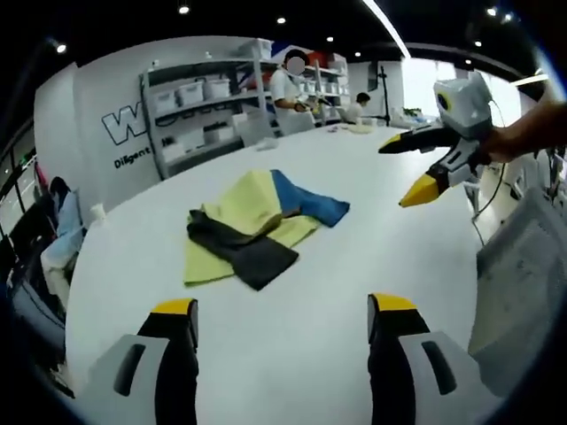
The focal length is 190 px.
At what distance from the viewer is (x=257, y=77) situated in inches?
82.18

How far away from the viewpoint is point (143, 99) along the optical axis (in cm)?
154.8

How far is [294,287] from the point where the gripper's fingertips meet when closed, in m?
0.12

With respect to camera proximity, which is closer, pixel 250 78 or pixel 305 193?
pixel 305 193

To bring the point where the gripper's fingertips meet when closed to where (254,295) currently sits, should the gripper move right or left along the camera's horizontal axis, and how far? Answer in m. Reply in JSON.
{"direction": "left", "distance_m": 0.041}

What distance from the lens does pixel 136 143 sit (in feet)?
5.66

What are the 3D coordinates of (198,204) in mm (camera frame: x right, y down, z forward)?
(-252, -20, 495)

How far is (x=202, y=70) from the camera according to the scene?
1.81 meters

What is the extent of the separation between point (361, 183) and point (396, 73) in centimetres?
581.3

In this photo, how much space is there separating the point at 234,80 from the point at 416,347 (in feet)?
11.23

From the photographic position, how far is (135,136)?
1.68m

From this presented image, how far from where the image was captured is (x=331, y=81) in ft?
12.32

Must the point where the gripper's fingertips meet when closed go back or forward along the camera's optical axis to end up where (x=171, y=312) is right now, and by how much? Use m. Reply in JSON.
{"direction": "back", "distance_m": 0.050}

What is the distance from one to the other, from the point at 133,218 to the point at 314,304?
64.5cm

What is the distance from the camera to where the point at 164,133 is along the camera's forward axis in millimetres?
1963

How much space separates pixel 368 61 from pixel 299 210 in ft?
20.00

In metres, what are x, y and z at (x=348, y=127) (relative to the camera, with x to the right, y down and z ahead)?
(0.546, -0.758, 1.497)

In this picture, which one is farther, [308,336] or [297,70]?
[297,70]

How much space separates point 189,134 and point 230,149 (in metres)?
0.78

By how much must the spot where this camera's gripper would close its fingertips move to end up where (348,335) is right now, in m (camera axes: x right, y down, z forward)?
(0.069, 0.082, 0.040)

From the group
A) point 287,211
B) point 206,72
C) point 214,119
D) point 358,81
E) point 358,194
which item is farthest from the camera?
point 358,81

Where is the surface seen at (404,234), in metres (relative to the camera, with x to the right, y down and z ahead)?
(0.206, 0.039, 0.285)

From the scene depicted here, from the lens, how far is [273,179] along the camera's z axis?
1.494 feet

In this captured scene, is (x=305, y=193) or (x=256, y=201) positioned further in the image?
(x=305, y=193)

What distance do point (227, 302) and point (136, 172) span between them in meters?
2.54

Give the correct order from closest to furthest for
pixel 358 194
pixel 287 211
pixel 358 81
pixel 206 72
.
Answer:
pixel 287 211, pixel 358 194, pixel 206 72, pixel 358 81

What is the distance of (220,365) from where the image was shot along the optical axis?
143 millimetres
